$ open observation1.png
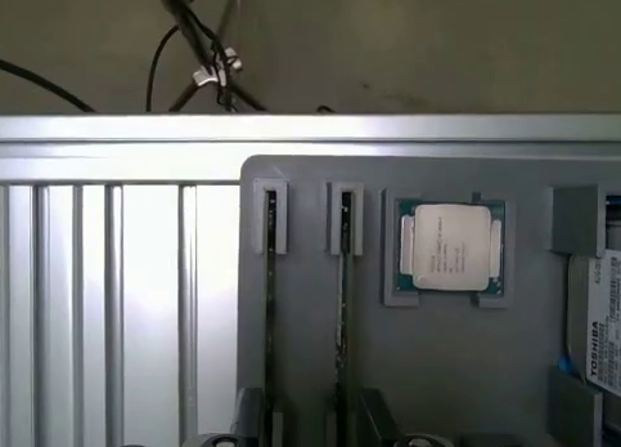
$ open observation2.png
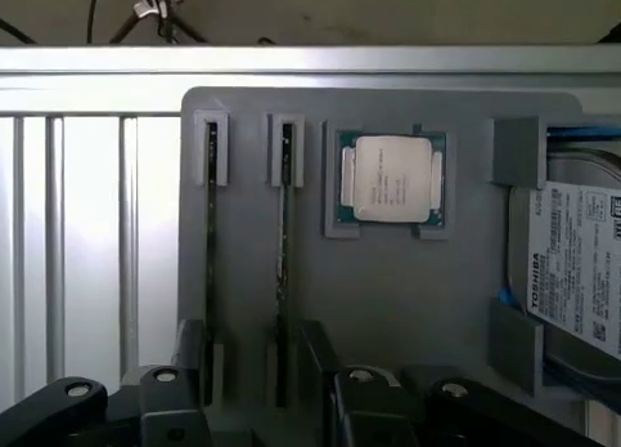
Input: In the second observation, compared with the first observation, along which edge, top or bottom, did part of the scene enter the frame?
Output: bottom
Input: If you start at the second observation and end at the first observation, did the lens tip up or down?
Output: up
